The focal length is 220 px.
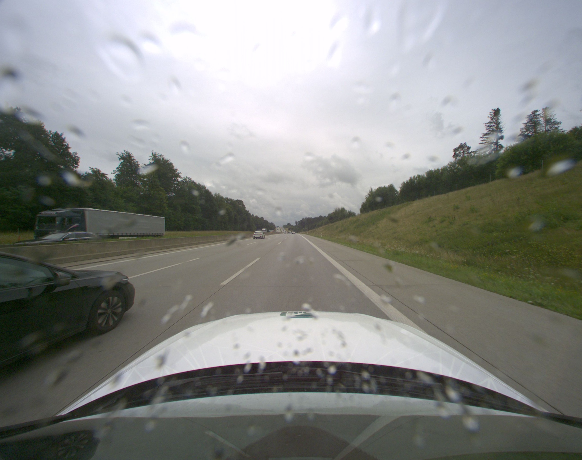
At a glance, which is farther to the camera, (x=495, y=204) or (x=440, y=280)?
(x=495, y=204)

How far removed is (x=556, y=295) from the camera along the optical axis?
464 cm

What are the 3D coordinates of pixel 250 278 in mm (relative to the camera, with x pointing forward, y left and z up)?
(6964, 1432, -1582)

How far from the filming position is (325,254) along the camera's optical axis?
13.7 meters

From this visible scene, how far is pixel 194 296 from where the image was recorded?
5.10 m

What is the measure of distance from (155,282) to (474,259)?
43.5 feet

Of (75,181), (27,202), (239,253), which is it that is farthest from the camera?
(75,181)

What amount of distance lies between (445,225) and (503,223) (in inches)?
194

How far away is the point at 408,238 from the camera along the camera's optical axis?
19.3m

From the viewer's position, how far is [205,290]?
18.6 ft

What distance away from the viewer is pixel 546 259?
8.06 m

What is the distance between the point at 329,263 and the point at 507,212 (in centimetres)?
1419

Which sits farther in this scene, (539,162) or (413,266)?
(539,162)

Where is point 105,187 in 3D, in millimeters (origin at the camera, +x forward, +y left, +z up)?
(55137, 48108, 10183)

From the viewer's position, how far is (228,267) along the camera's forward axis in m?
9.19

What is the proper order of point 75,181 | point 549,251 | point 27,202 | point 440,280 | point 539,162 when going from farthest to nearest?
point 75,181 > point 27,202 > point 539,162 > point 549,251 > point 440,280

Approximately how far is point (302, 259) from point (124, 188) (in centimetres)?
7756

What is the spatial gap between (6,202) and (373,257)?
5551cm

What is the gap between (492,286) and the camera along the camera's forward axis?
546cm

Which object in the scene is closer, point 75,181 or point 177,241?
point 177,241

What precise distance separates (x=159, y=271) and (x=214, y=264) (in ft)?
7.63

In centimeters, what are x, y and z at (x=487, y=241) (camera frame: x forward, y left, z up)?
(1164, -1029, -66)

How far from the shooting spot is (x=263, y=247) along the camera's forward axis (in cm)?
2069
